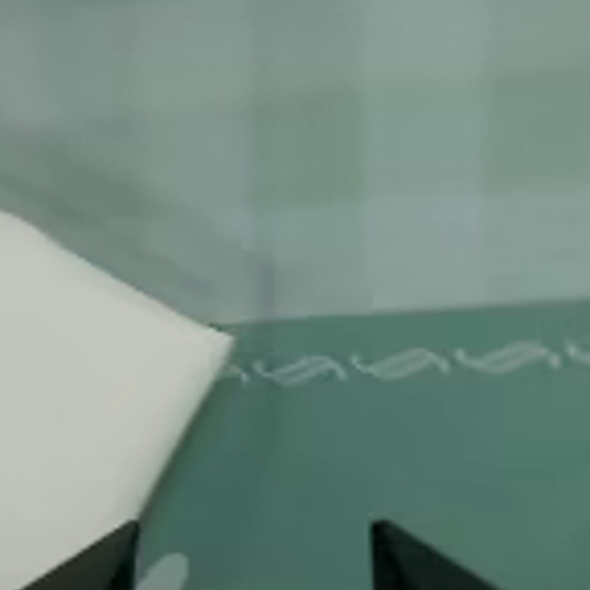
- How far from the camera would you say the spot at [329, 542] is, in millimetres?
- 337 mm
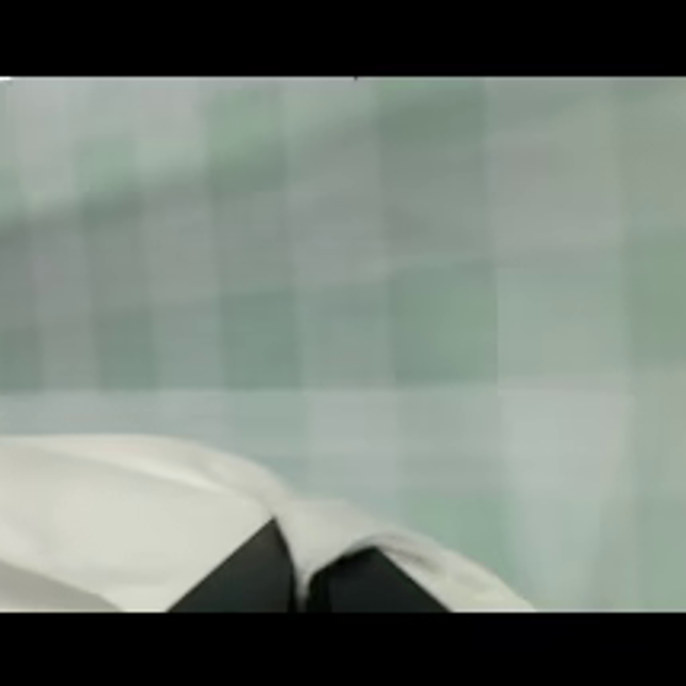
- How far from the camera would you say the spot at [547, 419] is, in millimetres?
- 249 mm
